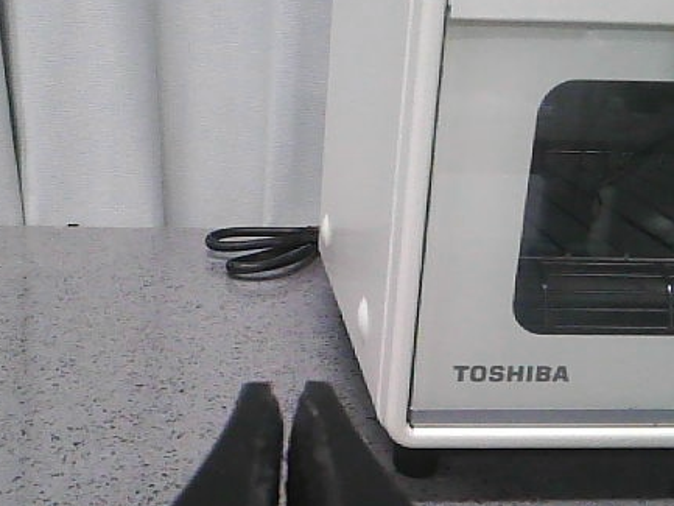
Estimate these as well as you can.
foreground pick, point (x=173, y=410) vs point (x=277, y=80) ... point (x=173, y=410)
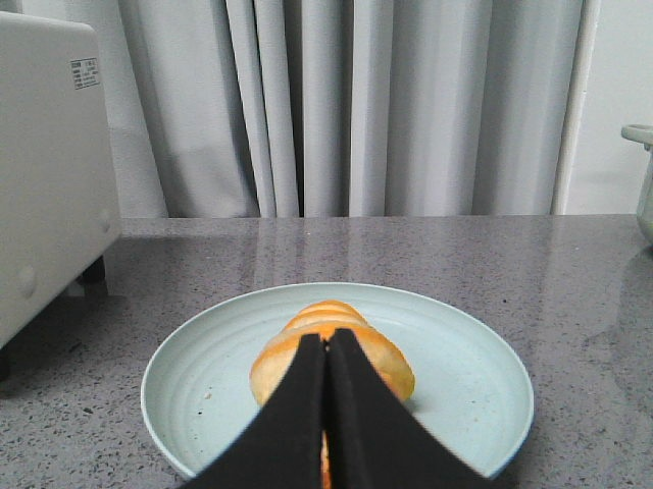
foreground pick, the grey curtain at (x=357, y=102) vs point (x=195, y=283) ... point (x=195, y=283)
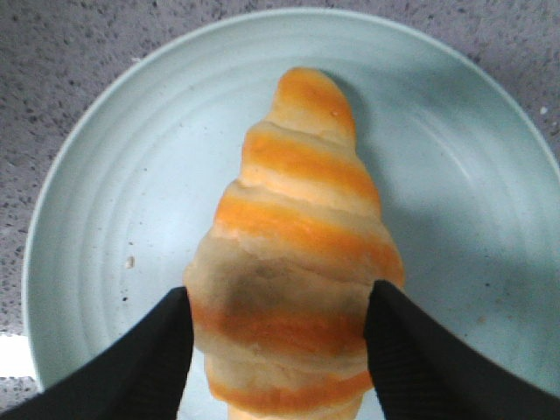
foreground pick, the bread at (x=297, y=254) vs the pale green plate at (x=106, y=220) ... the bread
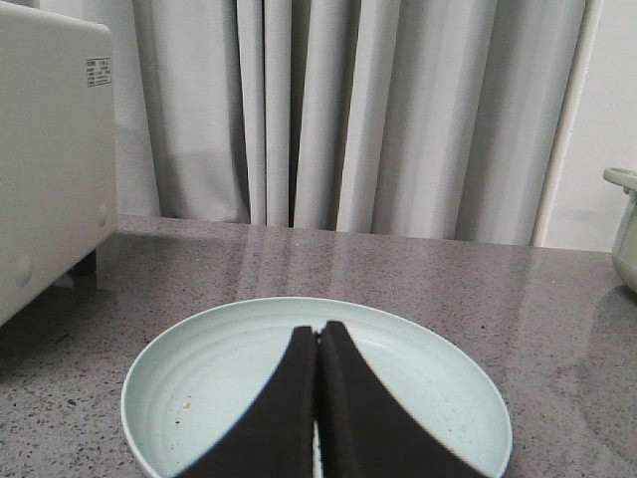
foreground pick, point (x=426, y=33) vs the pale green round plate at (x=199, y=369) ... the pale green round plate at (x=199, y=369)
